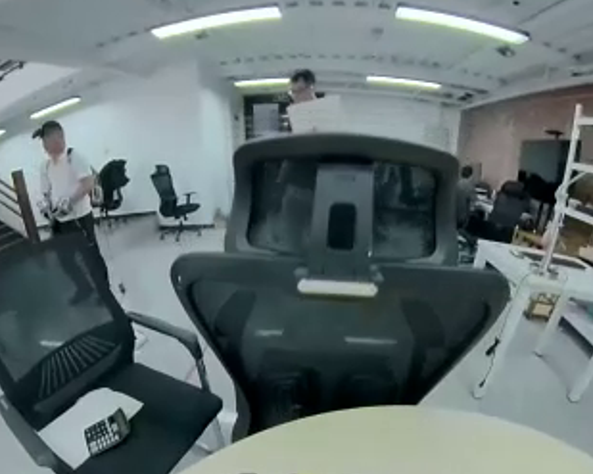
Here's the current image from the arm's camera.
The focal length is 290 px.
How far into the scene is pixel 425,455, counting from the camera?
Approximately 33.8 cm.
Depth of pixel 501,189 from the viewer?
It's about 316.5 cm away.
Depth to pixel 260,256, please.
It's about 36.5 cm away.
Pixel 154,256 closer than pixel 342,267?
No.
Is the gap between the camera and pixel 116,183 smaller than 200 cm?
No.
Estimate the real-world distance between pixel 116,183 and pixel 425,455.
roughly 533.7 cm
